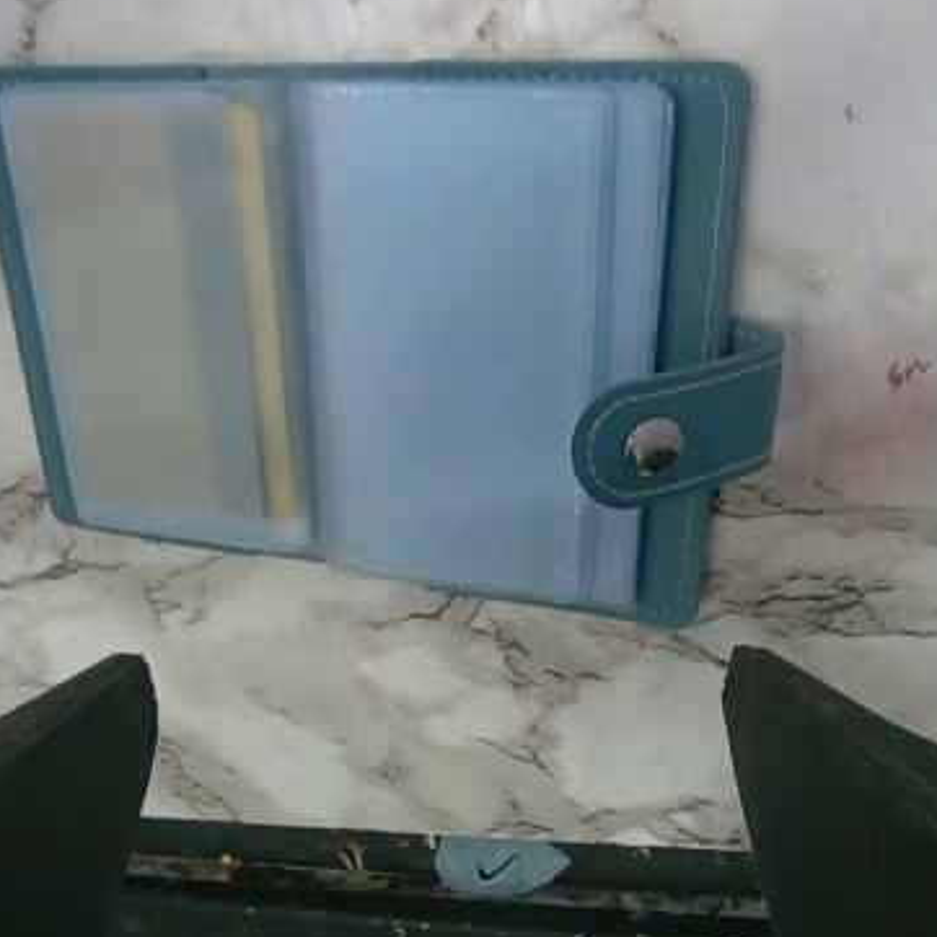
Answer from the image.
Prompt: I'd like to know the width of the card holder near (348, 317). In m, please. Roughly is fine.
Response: About 0.10 m across.

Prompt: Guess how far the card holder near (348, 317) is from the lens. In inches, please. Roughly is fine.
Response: The card holder near (348, 317) sits about 8 in away.

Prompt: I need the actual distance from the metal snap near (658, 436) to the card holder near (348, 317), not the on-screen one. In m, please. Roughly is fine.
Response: approx 0.07 m

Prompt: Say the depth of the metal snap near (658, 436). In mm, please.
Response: Close to 157 mm.

